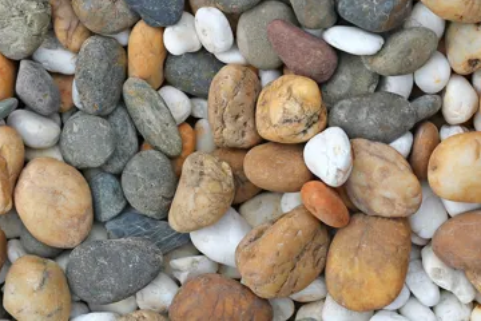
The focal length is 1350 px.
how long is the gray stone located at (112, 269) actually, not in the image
4.7 cm
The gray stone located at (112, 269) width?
2.9 cm
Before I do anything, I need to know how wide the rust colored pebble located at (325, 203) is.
1.6 cm
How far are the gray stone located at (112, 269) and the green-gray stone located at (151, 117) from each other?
7.7 cm
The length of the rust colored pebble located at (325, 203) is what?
2.8 cm
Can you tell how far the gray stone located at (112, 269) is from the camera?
65.2 cm
